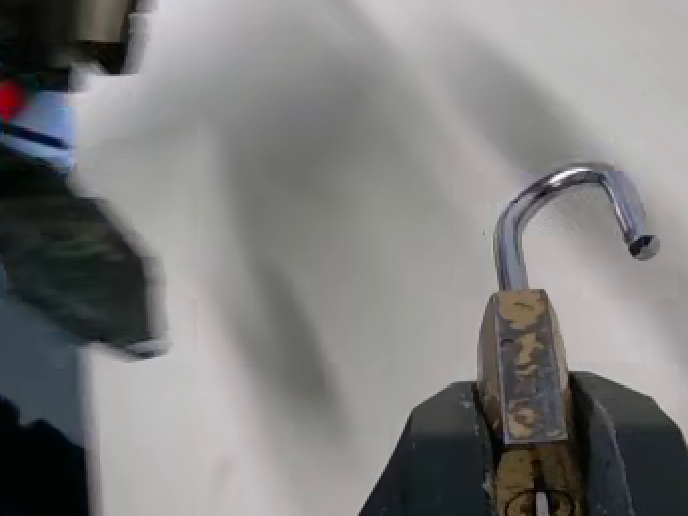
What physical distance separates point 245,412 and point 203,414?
0.016 m

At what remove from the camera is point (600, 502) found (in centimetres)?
7.3

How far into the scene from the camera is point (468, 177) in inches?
8.13

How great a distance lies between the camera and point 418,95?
0.778 feet

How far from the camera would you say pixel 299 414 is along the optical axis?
199 mm

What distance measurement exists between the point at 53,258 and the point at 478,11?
0.473 ft

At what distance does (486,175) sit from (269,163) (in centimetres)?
8.6

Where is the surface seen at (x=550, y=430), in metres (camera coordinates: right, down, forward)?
(0.021, 0.018, 0.079)

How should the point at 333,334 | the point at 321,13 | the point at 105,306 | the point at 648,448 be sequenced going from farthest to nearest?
the point at 321,13 → the point at 333,334 → the point at 105,306 → the point at 648,448

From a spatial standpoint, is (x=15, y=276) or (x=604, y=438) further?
(x=15, y=276)

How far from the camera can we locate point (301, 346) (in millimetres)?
211

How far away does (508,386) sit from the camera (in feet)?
0.277

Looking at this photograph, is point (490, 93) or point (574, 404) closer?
point (574, 404)

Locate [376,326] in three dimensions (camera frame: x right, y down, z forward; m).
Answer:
(0.008, 0.017, 0.199)

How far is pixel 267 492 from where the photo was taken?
193 millimetres

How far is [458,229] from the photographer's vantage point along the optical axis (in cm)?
19.8

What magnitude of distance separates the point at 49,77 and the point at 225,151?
0.112 m

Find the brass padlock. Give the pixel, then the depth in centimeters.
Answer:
(522, 390), 8.4 centimeters
